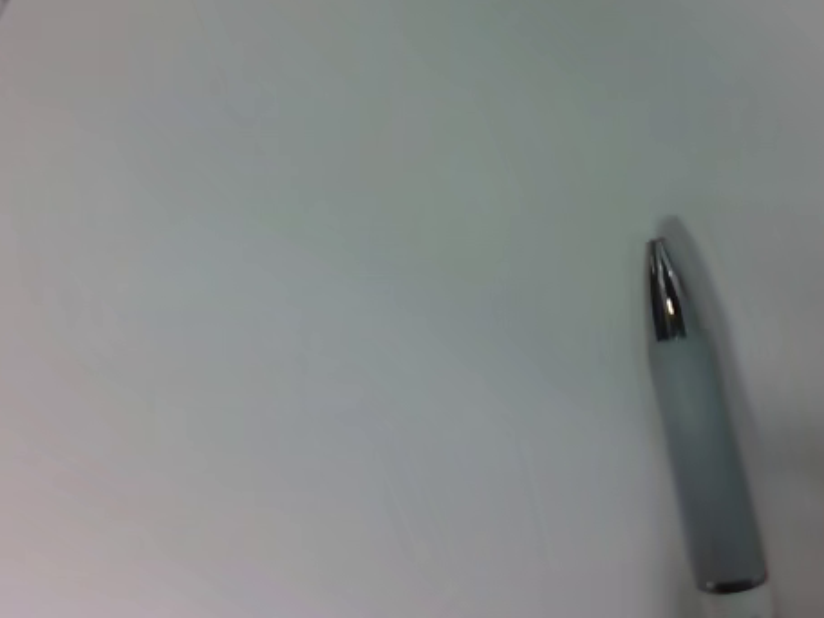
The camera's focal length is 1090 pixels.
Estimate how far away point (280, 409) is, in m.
0.185
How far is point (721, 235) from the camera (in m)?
0.182
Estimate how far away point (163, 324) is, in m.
0.186
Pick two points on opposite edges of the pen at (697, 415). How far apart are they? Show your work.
Physical size ≈ 1.2 cm
Edges: (662, 423), (729, 409)
Size in pixels = √((729 - 662)² + (423 - 409)²) = 68 px
